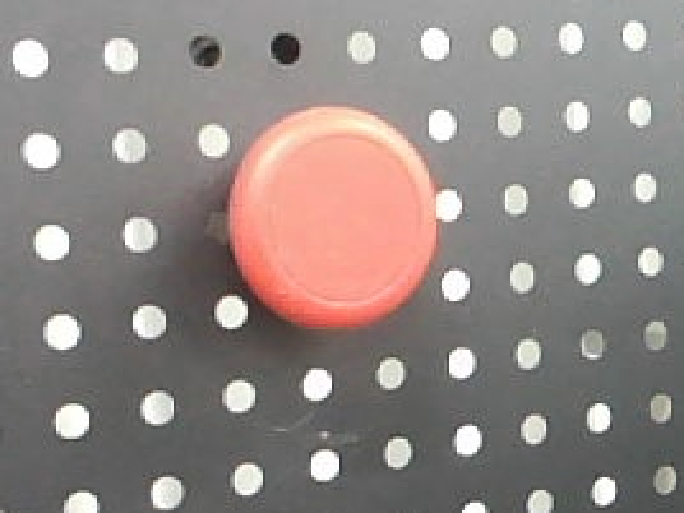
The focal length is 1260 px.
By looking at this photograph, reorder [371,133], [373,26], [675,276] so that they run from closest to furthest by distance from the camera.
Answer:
[371,133], [373,26], [675,276]

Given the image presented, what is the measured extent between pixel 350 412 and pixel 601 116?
3.27 inches

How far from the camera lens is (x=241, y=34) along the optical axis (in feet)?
0.783

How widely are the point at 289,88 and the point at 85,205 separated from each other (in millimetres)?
45

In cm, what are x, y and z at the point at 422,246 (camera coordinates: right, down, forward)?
(1.5, -0.2, 23.1)

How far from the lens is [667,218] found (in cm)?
28.0

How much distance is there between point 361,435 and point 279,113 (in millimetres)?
66

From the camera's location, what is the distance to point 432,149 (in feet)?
0.837

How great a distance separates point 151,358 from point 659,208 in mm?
118

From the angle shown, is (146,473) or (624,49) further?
(624,49)

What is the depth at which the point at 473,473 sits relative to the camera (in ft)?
0.862

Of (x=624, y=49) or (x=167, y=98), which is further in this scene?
(x=624, y=49)

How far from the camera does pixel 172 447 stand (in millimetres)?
236

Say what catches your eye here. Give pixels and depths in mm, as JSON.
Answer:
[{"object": "red button", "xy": [335, 218], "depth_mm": 226}]

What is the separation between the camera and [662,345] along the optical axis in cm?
28.1

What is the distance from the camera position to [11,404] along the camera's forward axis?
0.224 meters

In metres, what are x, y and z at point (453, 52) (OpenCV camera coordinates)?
(0.022, -0.041, 0.256)

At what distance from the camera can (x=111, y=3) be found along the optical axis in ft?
0.751
